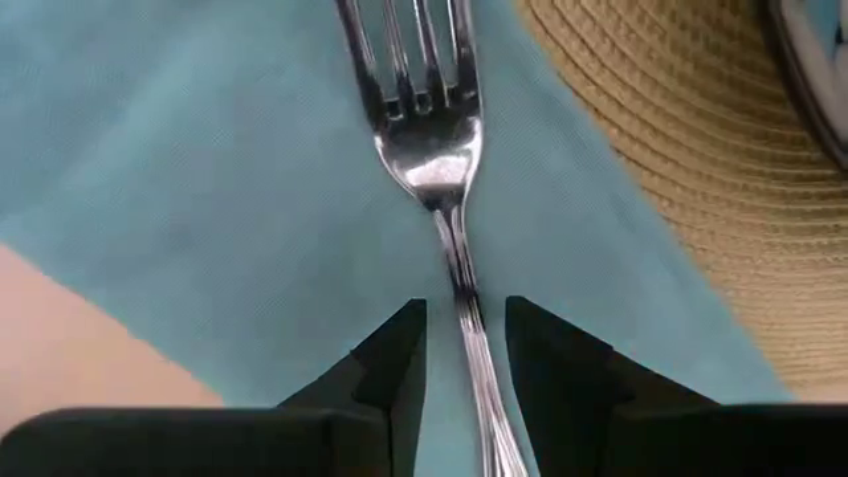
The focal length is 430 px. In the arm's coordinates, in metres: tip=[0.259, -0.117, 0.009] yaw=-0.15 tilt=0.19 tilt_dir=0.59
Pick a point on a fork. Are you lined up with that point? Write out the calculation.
Fork: pixel (431, 147)
Going straight down, the gripper lands at: (467, 318)
Offset right in the image ≈ -0.010 m
Offset up in the image ≈ 0.042 m
Image right, in the arm's axes = (cos(yaw), sin(yaw)) = (cos(-0.15), sin(-0.15)) = (0.989, -0.149)
Image up, in the arm's axes = (-sin(yaw), cos(yaw)) = (0.149, 0.989)
Move = offset right · image right + offset up · image up = -0.010 · (0.989, -0.149) + 0.042 · (0.149, 0.989) = (-0.004, 0.043) m
Goal = tip + move = (0.259, -0.117) + (-0.004, 0.043) = (0.255, -0.074) m
Distance to move = √((-0.004)² + 0.043²) = 0.043 m
Lined up (within 0.02 m)? 0.043 ≥ 0.02, so no
